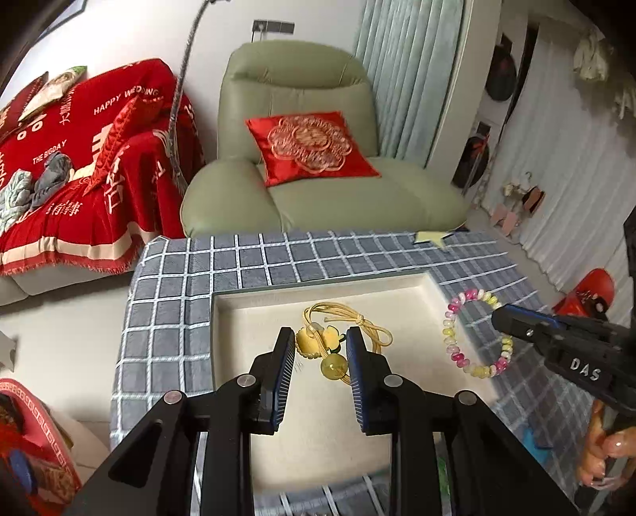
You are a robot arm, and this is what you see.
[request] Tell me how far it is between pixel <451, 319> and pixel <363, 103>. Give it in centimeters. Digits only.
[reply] 123.7
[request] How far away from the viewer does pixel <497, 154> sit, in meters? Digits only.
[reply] 1.711
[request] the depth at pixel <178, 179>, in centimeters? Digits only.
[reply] 62.6
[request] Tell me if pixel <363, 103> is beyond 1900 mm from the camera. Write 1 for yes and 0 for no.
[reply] 0
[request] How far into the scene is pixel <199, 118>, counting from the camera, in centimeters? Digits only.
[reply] 108.3
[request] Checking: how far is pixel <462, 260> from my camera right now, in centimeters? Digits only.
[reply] 42.5
